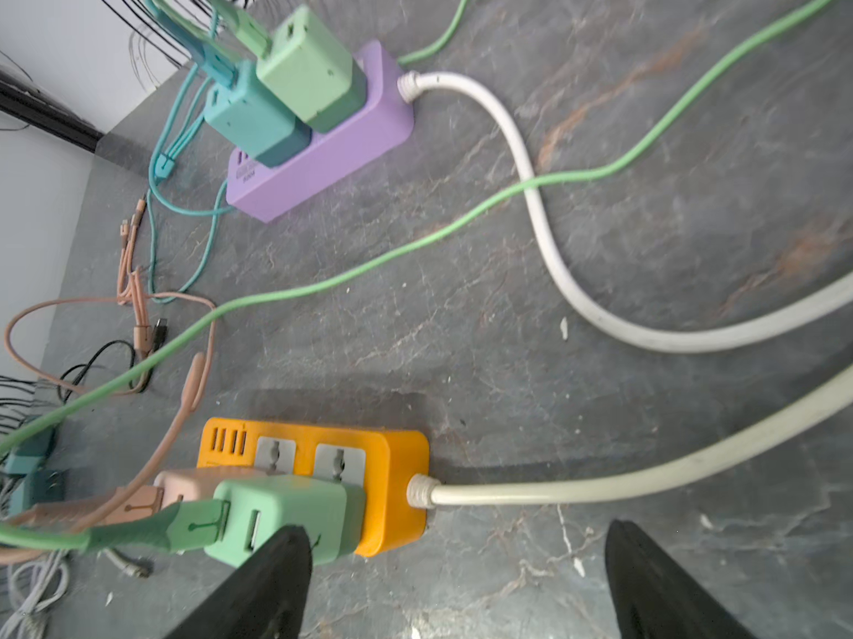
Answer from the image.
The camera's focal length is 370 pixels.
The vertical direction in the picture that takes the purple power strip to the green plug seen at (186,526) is down.
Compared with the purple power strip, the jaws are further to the right in the image.
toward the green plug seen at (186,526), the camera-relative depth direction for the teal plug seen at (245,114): closer
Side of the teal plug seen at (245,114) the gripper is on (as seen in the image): right
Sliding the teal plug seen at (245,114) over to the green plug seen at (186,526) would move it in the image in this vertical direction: down.
